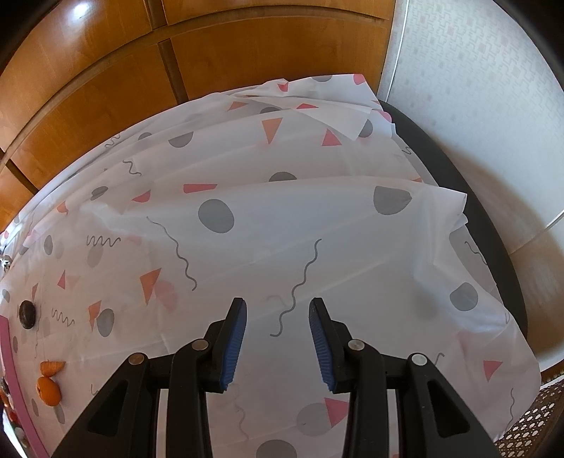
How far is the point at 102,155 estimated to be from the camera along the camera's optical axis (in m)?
0.244

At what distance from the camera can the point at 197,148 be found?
0.690 ft

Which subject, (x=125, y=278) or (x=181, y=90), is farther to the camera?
(x=181, y=90)

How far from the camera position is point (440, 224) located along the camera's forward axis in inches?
5.25

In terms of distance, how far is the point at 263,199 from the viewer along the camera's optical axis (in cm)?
15.5

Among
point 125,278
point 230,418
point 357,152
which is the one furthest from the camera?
point 357,152

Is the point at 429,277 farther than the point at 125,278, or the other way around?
the point at 125,278

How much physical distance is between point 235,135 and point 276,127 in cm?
4.7

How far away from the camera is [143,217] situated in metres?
0.178

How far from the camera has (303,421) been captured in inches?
4.77

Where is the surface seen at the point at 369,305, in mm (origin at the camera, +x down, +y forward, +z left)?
(48, 157, -73)

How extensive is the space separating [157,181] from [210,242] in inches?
4.36

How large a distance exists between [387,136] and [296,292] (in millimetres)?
243

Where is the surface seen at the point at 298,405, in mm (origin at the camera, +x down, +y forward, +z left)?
(118, 128, -15)

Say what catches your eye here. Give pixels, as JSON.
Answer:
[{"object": "dark fruit", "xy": [27, 313]}, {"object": "oranges", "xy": [48, 384]}]

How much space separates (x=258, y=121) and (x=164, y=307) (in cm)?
21.5

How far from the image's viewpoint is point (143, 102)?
23.1 cm

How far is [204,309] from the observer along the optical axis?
16.2cm
